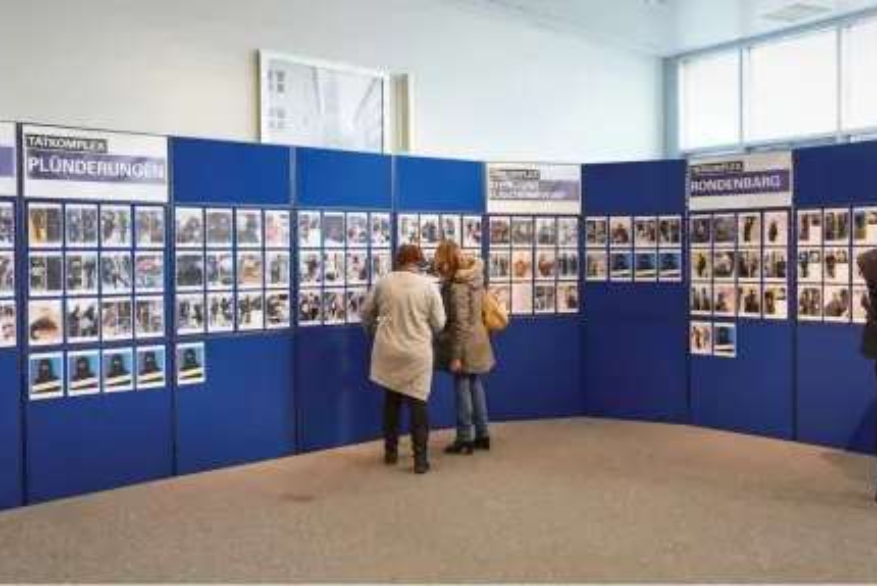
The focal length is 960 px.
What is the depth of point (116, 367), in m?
5.582
